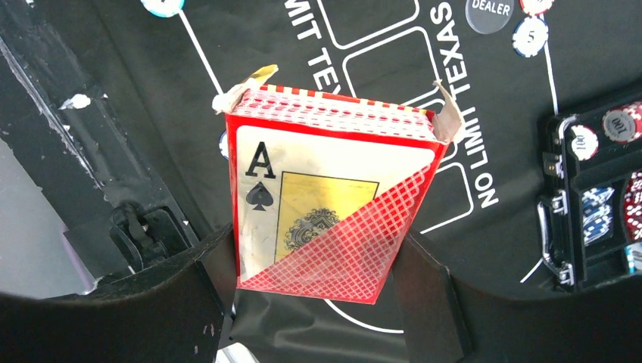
> If you stretched a string from the white poker chip seen at (529, 35) straight to the red lattice-backed card seen at (335, 155), how long would it be in cm? Tell me briefly.
Roughly 36.8 cm in a straight line.
> Depth to the white poker chip seen at (529, 35), please. (in cm) Answer in a sentence.
It's roughly 35.0 cm from the lens.
> will need to grip the red lattice-backed card seen at (335, 155), how wide is it
(in cm) Tell me briefly.
Somewhere near 6.2 cm.
